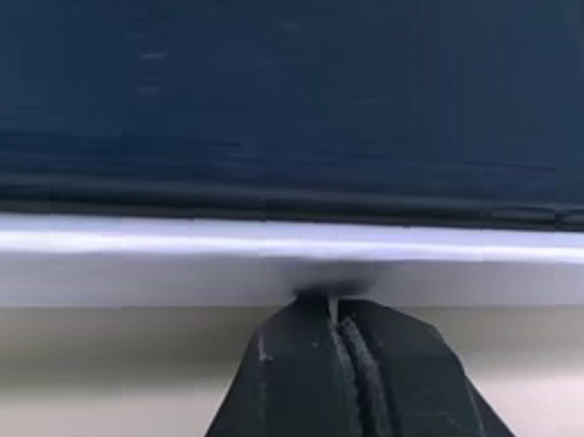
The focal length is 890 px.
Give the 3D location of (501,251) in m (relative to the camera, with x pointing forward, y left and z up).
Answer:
(0.097, -0.023, -0.004)

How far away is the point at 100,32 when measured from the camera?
0.082 m

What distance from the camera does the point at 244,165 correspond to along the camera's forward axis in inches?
3.29

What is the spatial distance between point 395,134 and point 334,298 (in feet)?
0.061

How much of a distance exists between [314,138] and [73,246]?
2.6cm

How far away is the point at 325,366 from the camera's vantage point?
2.94 inches

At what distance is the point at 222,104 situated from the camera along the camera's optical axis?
0.279 ft

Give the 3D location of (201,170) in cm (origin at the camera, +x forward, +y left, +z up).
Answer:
(8.1, 0.8, 0.4)

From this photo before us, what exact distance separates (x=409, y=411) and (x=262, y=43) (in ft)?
0.132

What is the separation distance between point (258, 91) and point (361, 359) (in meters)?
0.029

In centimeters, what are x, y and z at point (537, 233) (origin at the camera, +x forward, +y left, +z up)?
(10.2, -2.8, -0.2)

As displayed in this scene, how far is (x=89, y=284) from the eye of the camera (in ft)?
0.275

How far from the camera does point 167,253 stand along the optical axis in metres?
0.082

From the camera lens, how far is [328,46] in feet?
0.307

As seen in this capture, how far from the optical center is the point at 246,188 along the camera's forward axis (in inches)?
3.28

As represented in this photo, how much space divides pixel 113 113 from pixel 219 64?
0.012m

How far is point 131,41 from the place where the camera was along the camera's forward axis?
0.083 meters
